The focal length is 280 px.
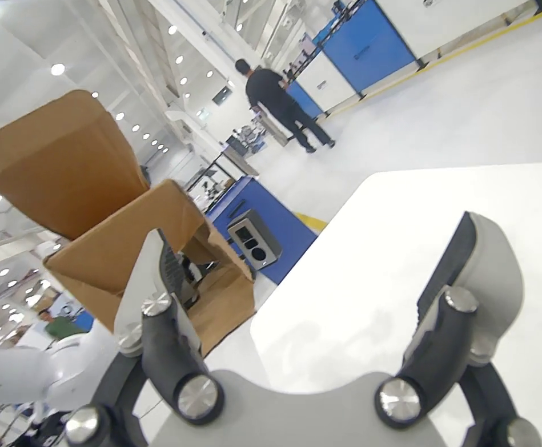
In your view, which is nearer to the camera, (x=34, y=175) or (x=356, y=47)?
(x=34, y=175)

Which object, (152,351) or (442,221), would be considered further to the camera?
(442,221)

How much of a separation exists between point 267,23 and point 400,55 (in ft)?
11.86

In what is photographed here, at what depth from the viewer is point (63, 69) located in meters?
4.11

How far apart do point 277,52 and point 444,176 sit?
6336 millimetres

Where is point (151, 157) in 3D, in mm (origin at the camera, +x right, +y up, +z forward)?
(-2580, 1475, 6184)

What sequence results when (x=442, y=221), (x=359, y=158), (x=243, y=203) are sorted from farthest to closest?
(x=359, y=158) > (x=243, y=203) > (x=442, y=221)

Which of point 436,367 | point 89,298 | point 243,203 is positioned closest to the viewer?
point 436,367

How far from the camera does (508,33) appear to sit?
7.057ft

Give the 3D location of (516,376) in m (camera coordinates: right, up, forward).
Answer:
(0.260, -0.164, 0.261)

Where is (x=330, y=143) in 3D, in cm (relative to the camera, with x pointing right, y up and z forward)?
(87.2, 111.2, 370.5)

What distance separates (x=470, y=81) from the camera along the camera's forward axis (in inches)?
81.29

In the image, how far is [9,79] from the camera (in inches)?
140.19

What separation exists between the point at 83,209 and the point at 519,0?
135.59 inches

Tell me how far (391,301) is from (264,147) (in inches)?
222.97

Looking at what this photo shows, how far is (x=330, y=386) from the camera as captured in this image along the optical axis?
0.44m

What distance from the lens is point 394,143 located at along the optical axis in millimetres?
2347

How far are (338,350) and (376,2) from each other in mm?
3749

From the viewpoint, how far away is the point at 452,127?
6.042 feet

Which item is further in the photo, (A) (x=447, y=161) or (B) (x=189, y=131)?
(B) (x=189, y=131)

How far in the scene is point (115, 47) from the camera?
4.67m

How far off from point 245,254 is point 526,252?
1.219 ft

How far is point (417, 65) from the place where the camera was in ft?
10.48
